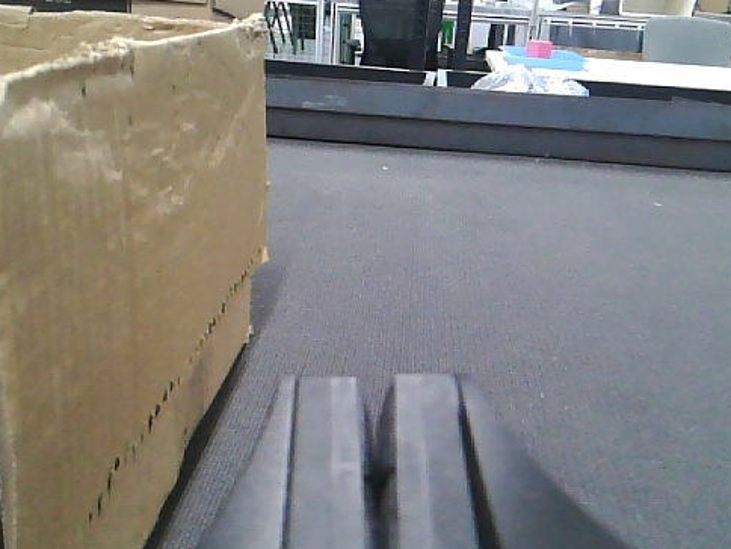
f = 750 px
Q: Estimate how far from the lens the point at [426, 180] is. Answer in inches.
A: 33.8 in.
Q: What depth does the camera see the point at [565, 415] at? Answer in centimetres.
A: 42.0 cm.
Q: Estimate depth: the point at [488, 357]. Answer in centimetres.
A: 47.6 cm.
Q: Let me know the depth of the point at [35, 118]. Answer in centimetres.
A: 17.7 cm.
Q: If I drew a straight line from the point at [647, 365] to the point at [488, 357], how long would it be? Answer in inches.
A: 3.9 in.
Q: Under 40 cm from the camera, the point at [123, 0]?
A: No.
